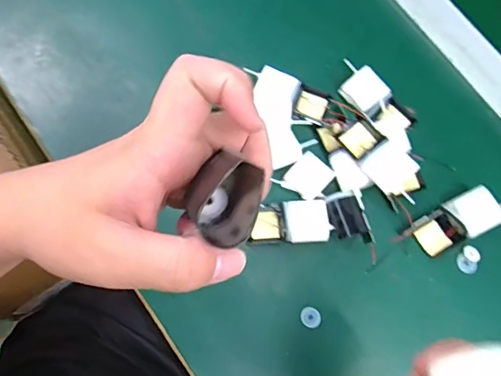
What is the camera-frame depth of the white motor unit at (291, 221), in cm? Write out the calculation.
Edges: (251, 231), (334, 228)
True span parallel to the image plane ≈ 7.8 cm
Apparent span = sqrt((334 - 251)^2 + (231 - 228)^2) = 83 px
Focal length ≈ 450 px
Depth = focal length * true span / apparent span = 450 * 7.8 / 83 = 42.3 cm
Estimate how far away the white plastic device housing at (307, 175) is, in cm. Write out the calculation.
Edges: (288, 169), (322, 196)
True span parallel to the image plane ≈ 4.2 cm
Apparent span = sqrt((322 - 288)^2 + (196 - 169)^2) = 43 px
Depth = focal length * true span / apparent span = 450 * 4.2 / 43 = 44.0 cm
